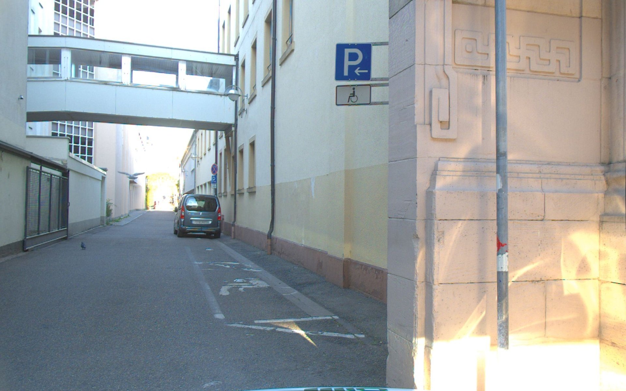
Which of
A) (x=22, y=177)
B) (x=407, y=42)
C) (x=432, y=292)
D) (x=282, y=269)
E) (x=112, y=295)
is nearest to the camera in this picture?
(x=432, y=292)

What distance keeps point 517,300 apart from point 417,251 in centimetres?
61

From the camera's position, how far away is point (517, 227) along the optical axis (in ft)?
10.2

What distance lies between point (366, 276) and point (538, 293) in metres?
4.26

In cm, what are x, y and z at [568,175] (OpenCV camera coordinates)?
(155, -10, 325)

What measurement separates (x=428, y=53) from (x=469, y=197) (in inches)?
32.8

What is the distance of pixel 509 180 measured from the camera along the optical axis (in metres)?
3.11

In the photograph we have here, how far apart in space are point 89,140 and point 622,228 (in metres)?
37.9

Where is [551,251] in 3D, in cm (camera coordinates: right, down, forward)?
(139, 34, 315)

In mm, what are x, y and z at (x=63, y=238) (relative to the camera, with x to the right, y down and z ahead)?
(-8514, 1462, 17608)

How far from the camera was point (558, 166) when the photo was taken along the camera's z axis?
3.27m

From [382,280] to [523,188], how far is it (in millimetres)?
3815

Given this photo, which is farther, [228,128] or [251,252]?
[228,128]

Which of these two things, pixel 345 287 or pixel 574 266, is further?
pixel 345 287

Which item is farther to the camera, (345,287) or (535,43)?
(345,287)

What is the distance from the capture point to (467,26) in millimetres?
3172

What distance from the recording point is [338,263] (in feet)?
27.3

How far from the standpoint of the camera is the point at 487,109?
125 inches

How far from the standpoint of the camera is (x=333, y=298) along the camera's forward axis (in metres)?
7.34

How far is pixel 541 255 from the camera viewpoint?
3149 mm

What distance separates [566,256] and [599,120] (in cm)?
89

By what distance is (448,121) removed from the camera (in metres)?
3.08

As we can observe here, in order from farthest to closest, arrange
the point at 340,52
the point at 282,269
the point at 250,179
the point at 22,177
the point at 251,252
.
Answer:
the point at 250,179
the point at 251,252
the point at 22,177
the point at 282,269
the point at 340,52
